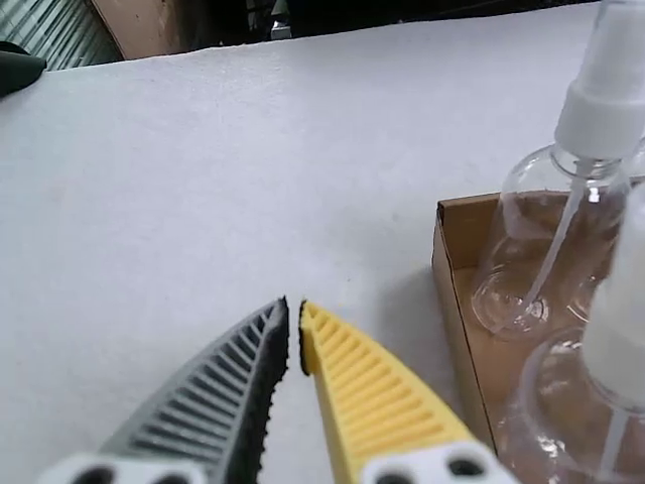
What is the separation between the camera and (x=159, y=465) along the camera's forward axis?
7.5 cm

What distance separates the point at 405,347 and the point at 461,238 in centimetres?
6.0

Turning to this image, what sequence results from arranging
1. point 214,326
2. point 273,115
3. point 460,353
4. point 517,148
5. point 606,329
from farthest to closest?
1. point 273,115
2. point 517,148
3. point 214,326
4. point 460,353
5. point 606,329

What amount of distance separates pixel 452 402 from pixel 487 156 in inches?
6.58

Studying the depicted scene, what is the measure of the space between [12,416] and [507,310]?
0.251 meters

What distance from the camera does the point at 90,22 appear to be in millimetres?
880

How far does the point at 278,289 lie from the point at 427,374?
0.300ft

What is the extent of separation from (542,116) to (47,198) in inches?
13.96

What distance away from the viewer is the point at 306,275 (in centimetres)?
25.8

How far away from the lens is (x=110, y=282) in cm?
27.2

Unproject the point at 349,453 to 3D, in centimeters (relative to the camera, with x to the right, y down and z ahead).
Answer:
(0.5, 3.8, 8.4)

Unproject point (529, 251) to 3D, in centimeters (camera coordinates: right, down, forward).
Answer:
(8.2, 0.3, 18.1)

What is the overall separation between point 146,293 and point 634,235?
0.242 meters

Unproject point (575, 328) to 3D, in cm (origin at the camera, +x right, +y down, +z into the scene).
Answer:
(12.1, 4.0, 21.8)

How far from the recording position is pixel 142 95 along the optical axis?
401 millimetres

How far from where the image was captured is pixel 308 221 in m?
0.283

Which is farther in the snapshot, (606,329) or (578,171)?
(578,171)

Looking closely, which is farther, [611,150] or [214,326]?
[214,326]

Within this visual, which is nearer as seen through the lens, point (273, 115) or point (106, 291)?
point (106, 291)

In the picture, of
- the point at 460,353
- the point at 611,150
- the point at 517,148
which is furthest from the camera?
the point at 517,148

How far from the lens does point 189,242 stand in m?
0.285

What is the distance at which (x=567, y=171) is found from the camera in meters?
0.148

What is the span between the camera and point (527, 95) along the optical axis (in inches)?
13.17
